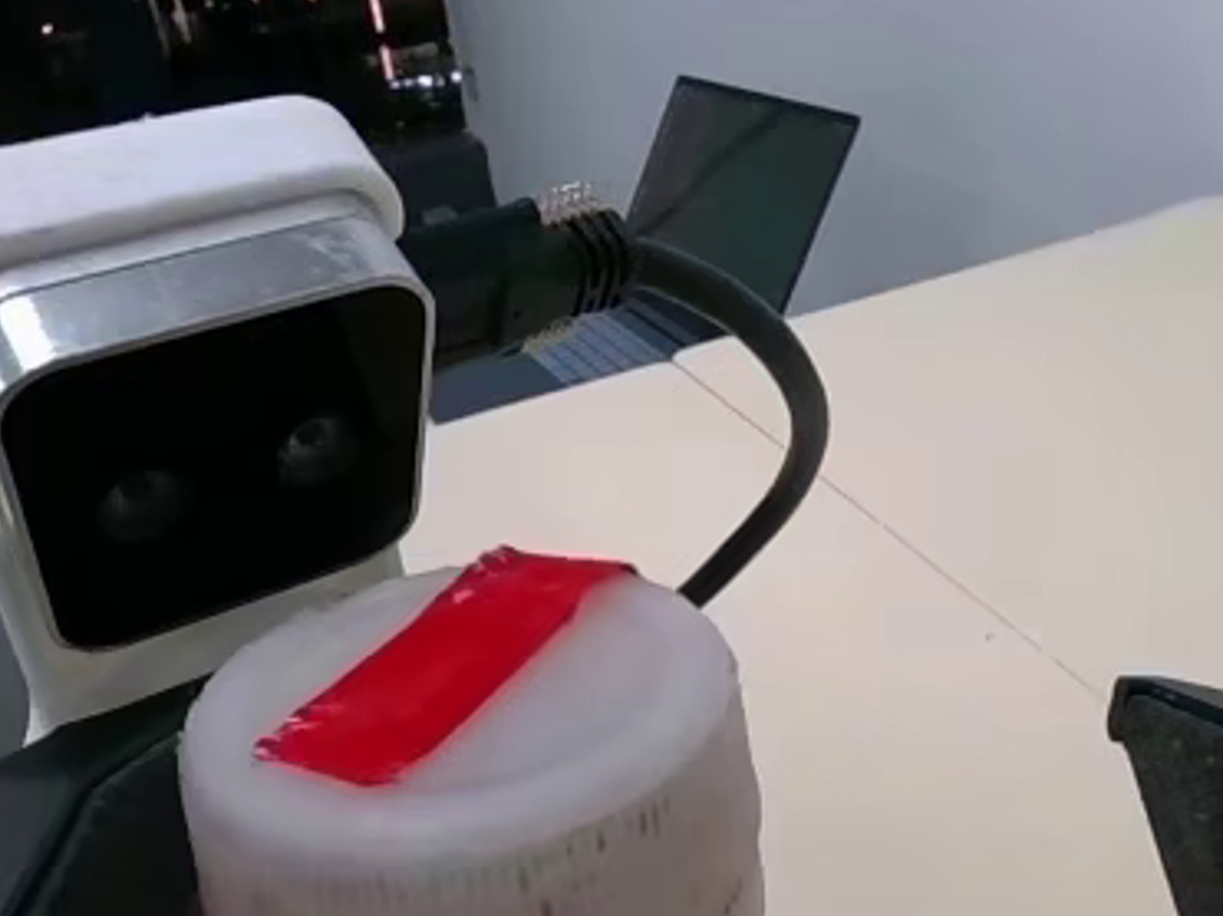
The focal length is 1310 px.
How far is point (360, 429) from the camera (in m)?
0.119
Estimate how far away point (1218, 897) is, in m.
0.088
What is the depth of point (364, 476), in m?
0.123
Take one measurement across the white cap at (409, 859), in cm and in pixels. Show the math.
True span: about 3.4 cm
Edges: (201, 898), (756, 797)
Span in the image = sqrt((756 - 201)^2 + (898 - 797)^2) = 564 px
